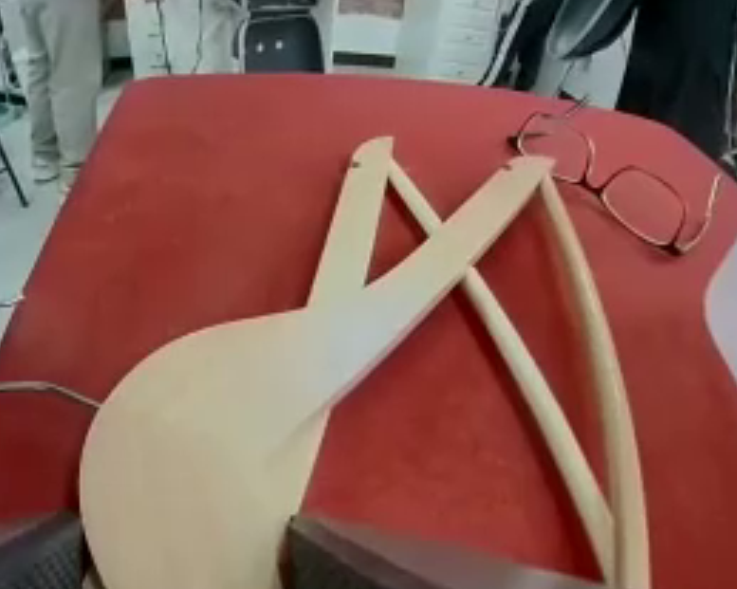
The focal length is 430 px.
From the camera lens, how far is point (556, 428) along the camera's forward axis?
5.95 inches

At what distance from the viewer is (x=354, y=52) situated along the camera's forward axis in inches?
123.17

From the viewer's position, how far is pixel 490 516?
0.133 meters

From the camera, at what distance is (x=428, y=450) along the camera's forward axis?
142mm

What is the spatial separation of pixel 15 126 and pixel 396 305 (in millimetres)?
2714

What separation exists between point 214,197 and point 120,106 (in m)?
0.154

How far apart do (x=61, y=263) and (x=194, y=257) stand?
0.207 feet

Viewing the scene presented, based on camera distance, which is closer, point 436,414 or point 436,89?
point 436,414

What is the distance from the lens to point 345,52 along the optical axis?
3.114 meters

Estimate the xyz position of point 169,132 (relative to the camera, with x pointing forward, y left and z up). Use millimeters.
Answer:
(257, 125, 111)

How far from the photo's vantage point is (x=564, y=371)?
0.179 m

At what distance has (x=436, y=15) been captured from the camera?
8.342ft

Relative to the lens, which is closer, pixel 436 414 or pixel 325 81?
pixel 436 414

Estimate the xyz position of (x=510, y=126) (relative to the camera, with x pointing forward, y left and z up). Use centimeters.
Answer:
(35.2, -11.8, 13.0)

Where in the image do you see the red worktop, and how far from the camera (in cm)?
[223, 169], 23.3 cm

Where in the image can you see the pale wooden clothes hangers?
(223, 439)

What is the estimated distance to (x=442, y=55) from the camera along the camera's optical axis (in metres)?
2.694

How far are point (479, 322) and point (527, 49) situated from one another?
3131 millimetres

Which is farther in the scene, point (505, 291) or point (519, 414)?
point (505, 291)
